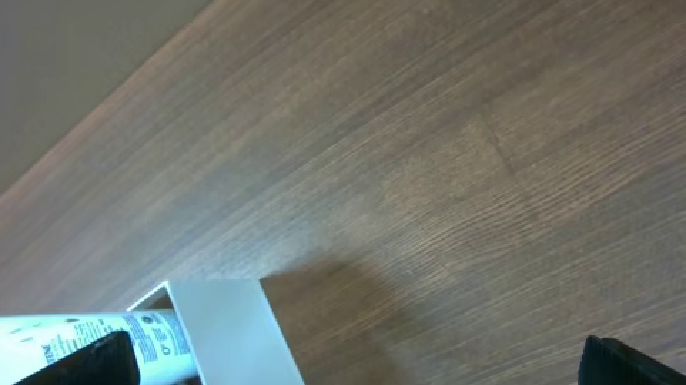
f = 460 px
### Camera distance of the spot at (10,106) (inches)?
approximately 20.7 inches

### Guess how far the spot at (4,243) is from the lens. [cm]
approximately 61.1 centimeters

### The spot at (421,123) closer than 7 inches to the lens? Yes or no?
no

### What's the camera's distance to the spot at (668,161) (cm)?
approximately 28.6 centimeters

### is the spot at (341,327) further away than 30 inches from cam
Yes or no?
no

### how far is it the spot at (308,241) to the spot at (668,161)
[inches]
approximately 10.8 inches

